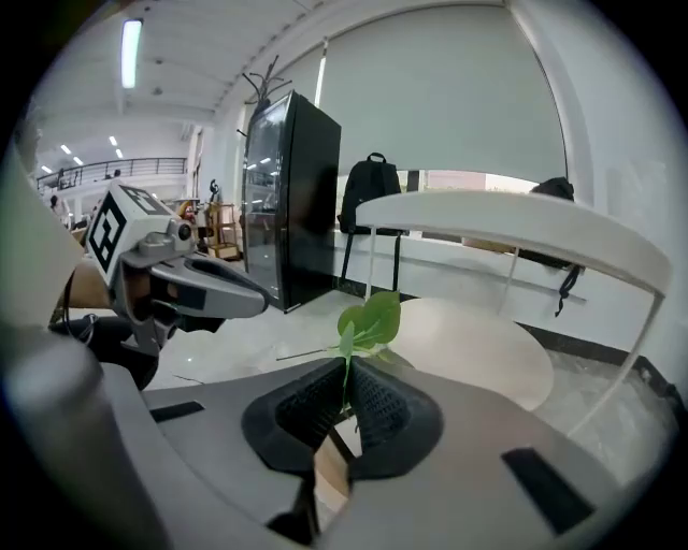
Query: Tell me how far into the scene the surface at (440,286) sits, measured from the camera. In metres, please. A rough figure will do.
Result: ~0.73 metres.
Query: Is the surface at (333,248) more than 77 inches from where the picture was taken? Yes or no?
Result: No.
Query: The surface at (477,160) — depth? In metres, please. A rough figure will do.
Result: ~0.62 metres.
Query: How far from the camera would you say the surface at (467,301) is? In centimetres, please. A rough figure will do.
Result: ~67 centimetres.
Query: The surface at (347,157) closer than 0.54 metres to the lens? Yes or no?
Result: No.
